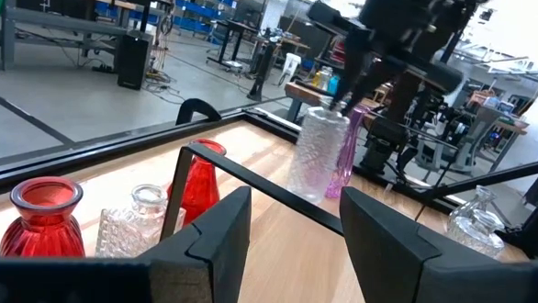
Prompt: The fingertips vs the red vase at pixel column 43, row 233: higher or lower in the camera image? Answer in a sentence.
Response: The fingertips are higher in the camera image.

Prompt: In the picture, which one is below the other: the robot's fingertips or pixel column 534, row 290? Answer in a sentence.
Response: In the picture, pixel column 534, row 290 is below the robot's fingertips.

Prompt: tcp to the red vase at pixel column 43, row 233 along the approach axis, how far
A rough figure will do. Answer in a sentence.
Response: Looking down the gripper's axis, the fingertips are behind the red vase at pixel column 43, row 233 by 61mm.

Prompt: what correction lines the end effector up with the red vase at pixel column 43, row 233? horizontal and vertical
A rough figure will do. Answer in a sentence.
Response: The sideways and vertical offset from the gripper's axis to the red vase at pixel column 43, row 233 is 157mm left and 60mm down.

